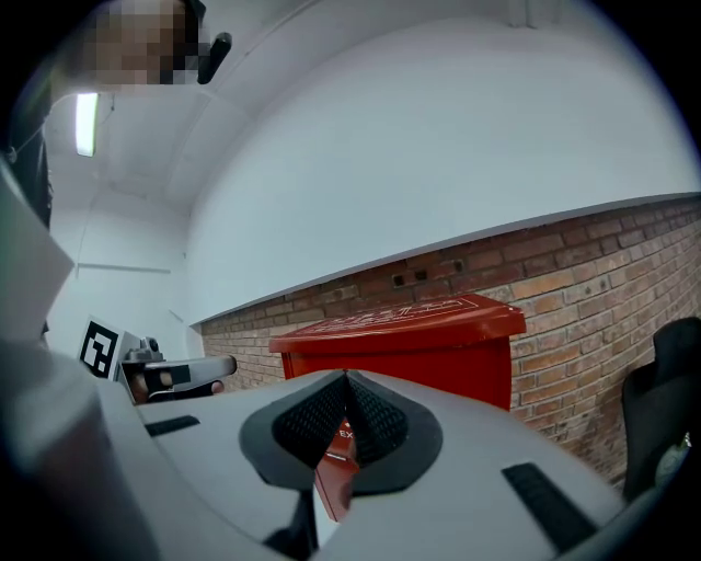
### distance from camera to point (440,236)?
Point (440,236) sits about 37.2 centimeters away.

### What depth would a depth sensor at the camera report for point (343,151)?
That's 52.7 centimeters.

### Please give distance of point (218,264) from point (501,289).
I'd say 151.4 centimeters.

